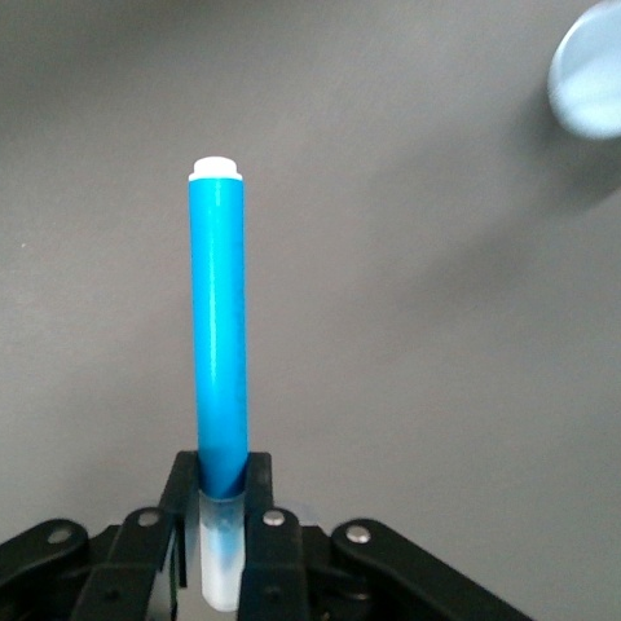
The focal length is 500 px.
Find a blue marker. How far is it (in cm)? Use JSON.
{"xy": [217, 188], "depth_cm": 13.4}
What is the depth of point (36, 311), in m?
0.344
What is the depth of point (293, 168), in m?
0.336
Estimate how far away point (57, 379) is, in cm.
35.4
